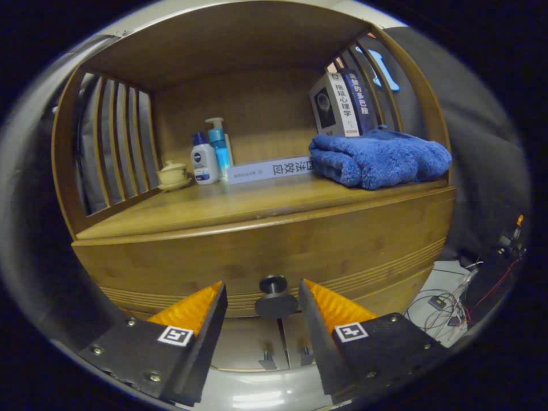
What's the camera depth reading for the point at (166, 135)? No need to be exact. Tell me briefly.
Maybe 44 cm.
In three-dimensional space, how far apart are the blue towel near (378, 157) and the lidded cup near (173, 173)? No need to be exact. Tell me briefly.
Around 37 cm, point to point.
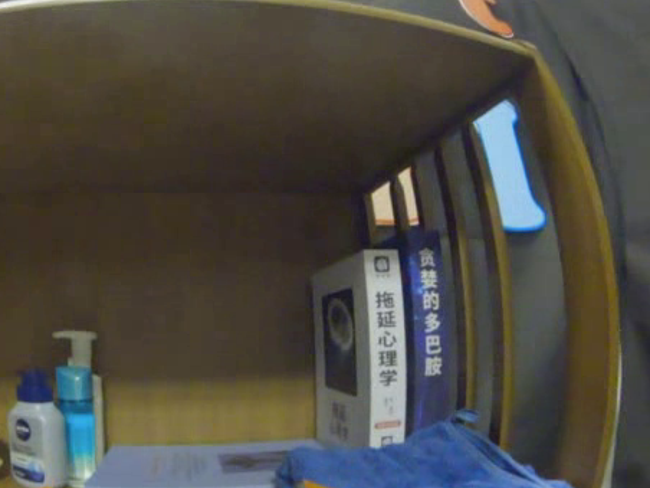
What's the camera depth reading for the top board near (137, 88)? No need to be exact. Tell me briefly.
Maybe 34 cm.
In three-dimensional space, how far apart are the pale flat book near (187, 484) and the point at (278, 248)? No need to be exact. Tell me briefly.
Around 33 cm, point to point.
